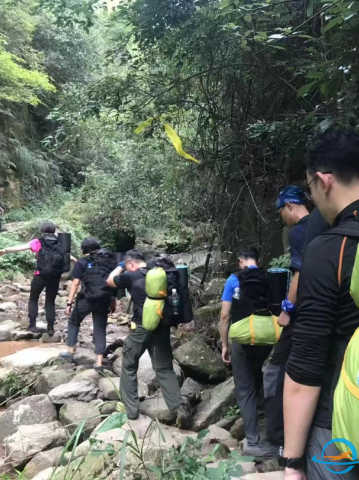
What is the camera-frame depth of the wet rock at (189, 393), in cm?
483.2
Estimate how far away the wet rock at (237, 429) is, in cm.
393.0
